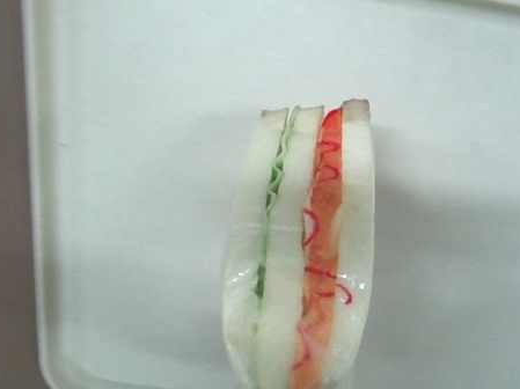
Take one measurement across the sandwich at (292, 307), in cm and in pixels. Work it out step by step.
Real size ≈ 4.1 cm
Edge pixels: (222, 306), (367, 310)
Apparent size = √((367 - 222)² + (310 - 306)²) = 145 px
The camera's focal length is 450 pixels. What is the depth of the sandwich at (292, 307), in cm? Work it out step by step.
Distance from the camera = focal length · real size / apparent size = 450 · 4.1 / 145 = 12.7 cm
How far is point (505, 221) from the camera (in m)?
0.247
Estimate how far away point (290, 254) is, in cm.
13.1
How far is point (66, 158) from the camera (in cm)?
24.2
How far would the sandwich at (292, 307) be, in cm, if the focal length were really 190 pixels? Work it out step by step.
Distance from the camera = focal length · real size / apparent size = 190 · 4.1 / 145 = 5.4 cm
